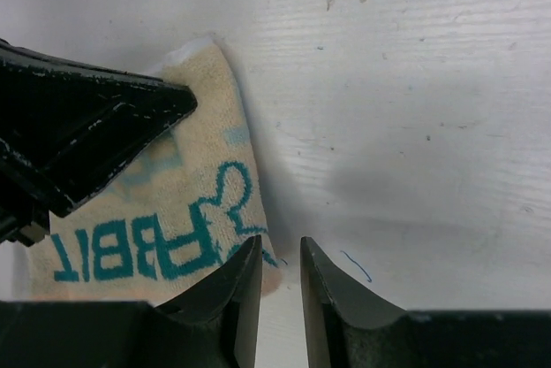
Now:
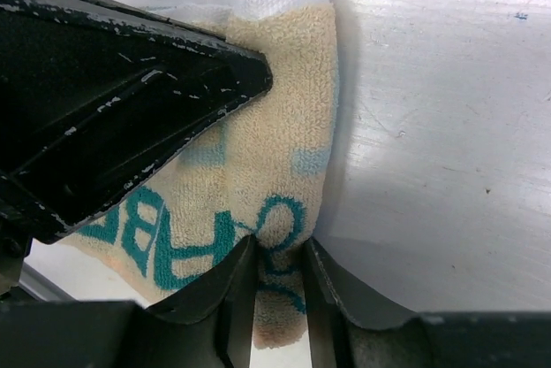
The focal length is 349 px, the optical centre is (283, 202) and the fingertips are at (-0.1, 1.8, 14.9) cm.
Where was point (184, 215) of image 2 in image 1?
[166, 211]
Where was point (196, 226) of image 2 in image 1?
[178, 217]
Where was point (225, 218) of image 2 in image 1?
[196, 208]
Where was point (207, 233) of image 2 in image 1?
[187, 221]
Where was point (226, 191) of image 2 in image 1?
[190, 184]
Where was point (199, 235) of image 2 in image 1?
[182, 224]
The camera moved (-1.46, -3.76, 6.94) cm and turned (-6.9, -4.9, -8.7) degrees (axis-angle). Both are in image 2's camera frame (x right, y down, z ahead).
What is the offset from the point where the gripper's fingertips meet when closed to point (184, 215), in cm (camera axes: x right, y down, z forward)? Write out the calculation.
Same point in image 1: (166, 211)
Lens distortion: small
Without the rotation = (166, 211) rotated by (6.9, 4.9, 8.7) degrees = (201, 154)
Parallax in y = 154 - 215 = -61 px
Pixels from centre = 154 - 202 = -48 px
Depth = (focal length * move down - pixels from centre * move ahead) / parallax = (349 * (-3.76) - (-48) * 6.94) / (-61) = (-1312.24 - (-333.12)) / (-61) = -979.12 / (-61) = 16.1 cm
Right of the camera = (x - centre x) * depth / focal length = (184 - 283) * 16.1 / 349 = -4.6 cm
Down from the camera = (y - centre y) * depth / focal length = (215 - 202) * 16.1 / 349 = 0.6 cm
From the fingertips = (right, down, depth) - fingertips = (-4.6, 0.6, 16.1) - (-0.1, 1.8, 14.9) = (-4.5, -1.2, 1.2) cm
Between the fingers? no
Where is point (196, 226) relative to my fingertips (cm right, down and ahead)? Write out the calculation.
Same point in image 1: (178, 217)
Lens distortion: small
Without the rotation = (178, 217) rotated by (6.9, 4.9, 8.7) degrees = (211, 162)
Parallax in y = 162 - 226 = -64 px
Pixels from centre = 162 - 202 = -40 px
Depth = (focal length * move down - pixels from centre * move ahead) / parallax = (349 * (-3.76) - (-40) * 6.94) / (-64) = (-1312.24 - (-277.6)) / (-64) = -1034.64 / (-64) = 16.2 cm
Right of the camera = (x - centre x) * depth / focal length = (196 - 283) * 16.2 / 349 = -4.0 cm
Down from the camera = (y - centre y) * depth / focal length = (226 - 202) * 16.2 / 349 = 1.1 cm
From the fingertips = (right, down, depth) - fingertips = (-4.0, 1.1, 16.2) - (-0.1, 1.8, 14.9) = (-3.9, -0.7, 1.3) cm
Between the fingers? maybe
